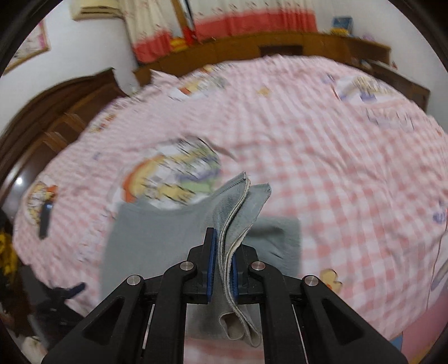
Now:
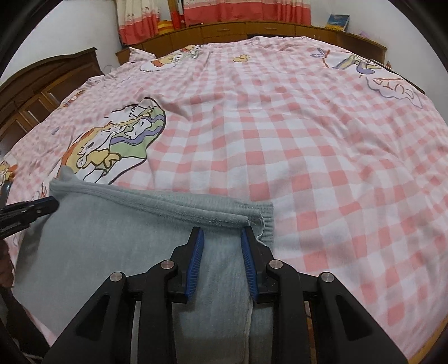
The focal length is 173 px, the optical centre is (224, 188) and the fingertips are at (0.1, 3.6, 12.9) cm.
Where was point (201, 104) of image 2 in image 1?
[243, 148]
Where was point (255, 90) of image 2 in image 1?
[281, 134]
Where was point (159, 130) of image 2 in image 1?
[217, 171]
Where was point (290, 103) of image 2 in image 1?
[307, 147]
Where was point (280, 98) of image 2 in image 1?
[300, 141]
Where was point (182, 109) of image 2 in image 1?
[230, 152]
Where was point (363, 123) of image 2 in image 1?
[358, 159]
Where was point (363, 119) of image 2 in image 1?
[359, 153]
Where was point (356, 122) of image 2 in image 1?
[353, 159]
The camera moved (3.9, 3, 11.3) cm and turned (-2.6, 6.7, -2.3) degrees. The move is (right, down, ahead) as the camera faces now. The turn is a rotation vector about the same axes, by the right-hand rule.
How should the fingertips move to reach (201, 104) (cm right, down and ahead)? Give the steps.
Match in image 1: (243, 148)
Lens distortion: too large to triangulate
Estimated depth ~ 24.1 cm
Right of the camera ~ -3.6 cm
Down from the camera ~ -12.9 cm
From the fingertips = (right, down, depth) - fingertips = (-3.6, -12.9, 24.1) - (0.1, 3.6, 12.9) = (-3.7, -16.5, 11.2) cm
Between the fingers? no
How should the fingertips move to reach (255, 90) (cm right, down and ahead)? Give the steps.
Match in image 1: (281, 134)
Lens distortion: too large to triangulate
Estimated depth ~ 25.0 cm
Right of the camera ~ 5.1 cm
Down from the camera ~ -16.1 cm
From the fingertips = (right, down, depth) - fingertips = (5.1, -16.1, 25.0) - (0.1, 3.6, 12.9) = (5.0, -19.7, 12.1) cm
Between the fingers? no
